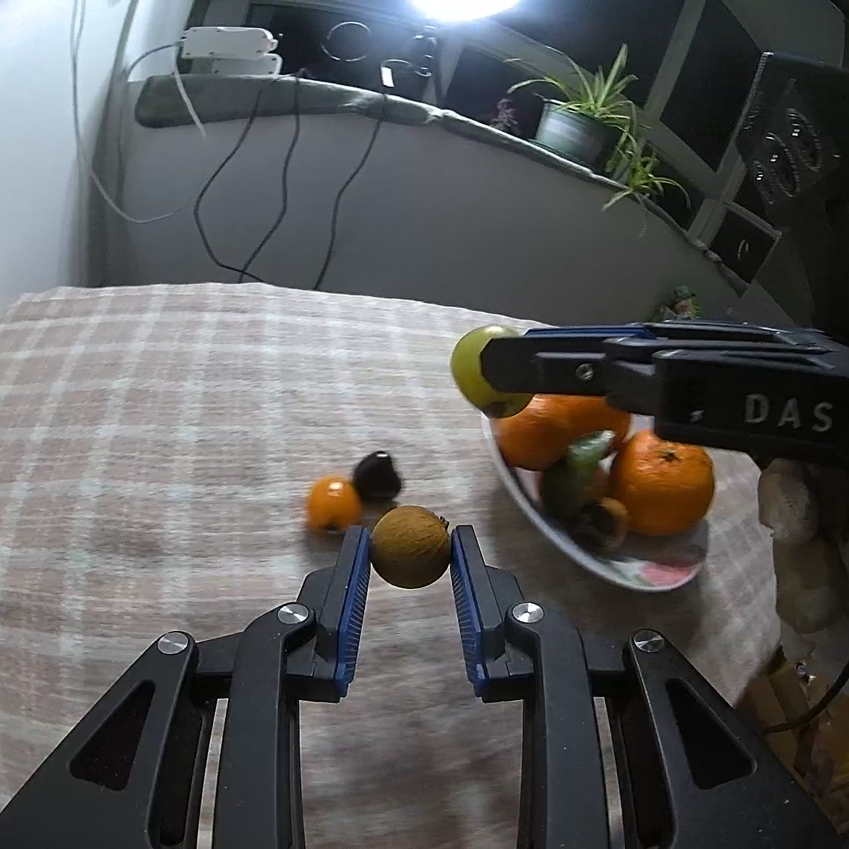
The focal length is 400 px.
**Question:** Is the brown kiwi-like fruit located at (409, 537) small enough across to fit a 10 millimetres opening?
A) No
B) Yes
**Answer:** A

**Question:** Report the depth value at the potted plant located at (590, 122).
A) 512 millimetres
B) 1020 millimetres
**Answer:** A

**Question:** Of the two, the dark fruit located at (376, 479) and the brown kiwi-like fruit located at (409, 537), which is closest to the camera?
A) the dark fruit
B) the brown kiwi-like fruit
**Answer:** B

